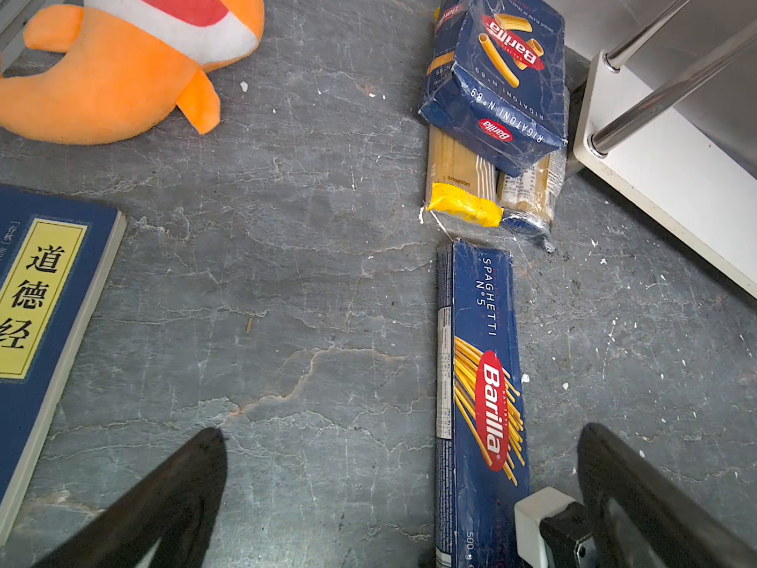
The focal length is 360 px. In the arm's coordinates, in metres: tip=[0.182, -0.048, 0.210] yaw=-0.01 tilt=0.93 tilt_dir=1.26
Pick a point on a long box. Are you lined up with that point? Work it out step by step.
Long box: pixel (479, 385)
Where the gripper would land if lowered vertically: (299, 425)
Offset right in the picture ≈ 0.136 m
Offset up in the picture ≈ 0.026 m
Picture right, in the arm's axes = (cos(yaw), sin(yaw)) = (cos(-0.01), sin(-0.01)) = (1.000, -0.010)
Picture up, in the arm's axes = (-sin(yaw), cos(yaw)) = (0.010, 1.000)
Move = offset right * picture right + offset up * picture up = 0.136 * (1.000, -0.010) + 0.026 * (0.010, 1.000) = (0.136, 0.025) m
New position = tip + move = (0.182, -0.048) + (0.136, 0.025) = (0.318, -0.023) m
Length of the move = sqrt(0.136^2 + 0.025^2) = 0.138 m
Lined up (within 0.02 m)? 0.138 >= 0.02, so no
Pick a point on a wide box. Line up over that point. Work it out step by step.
Wide box: pixel (502, 67)
Where the gripper would land if lowered vertically: (299, 425)
Offset right in the picture ≈ 0.153 m
Offset up in the picture ≈ 0.303 m
Picture right, in the arm's axes = (cos(yaw), sin(yaw)) = (cos(-0.01), sin(-0.01)) = (1.000, -0.010)
Picture up, in the arm's axes = (-sin(yaw), cos(yaw)) = (0.010, 1.000)
Move = offset right * picture right + offset up * picture up = 0.153 * (1.000, -0.010) + 0.303 * (0.010, 1.000) = (0.156, 0.301) m
New position = tip + move = (0.182, -0.048) + (0.156, 0.301) = (0.338, 0.253) m
Length of the move = sqrt(0.156^2 + 0.301^2) = 0.339 m
Lined up already (within 0.02 m)? 0.339 >= 0.02, so no
